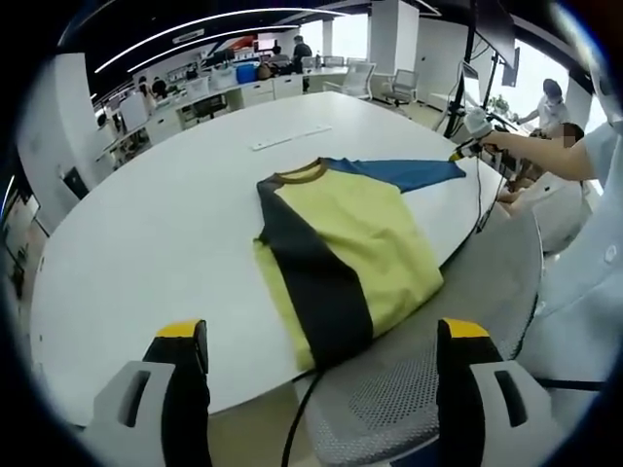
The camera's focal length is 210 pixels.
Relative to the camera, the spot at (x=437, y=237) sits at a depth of 14.2 inches.
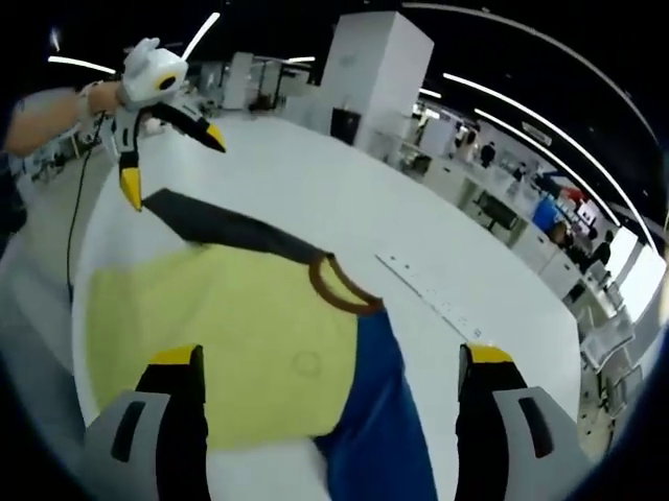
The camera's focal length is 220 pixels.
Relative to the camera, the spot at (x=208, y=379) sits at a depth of 7.3 inches.
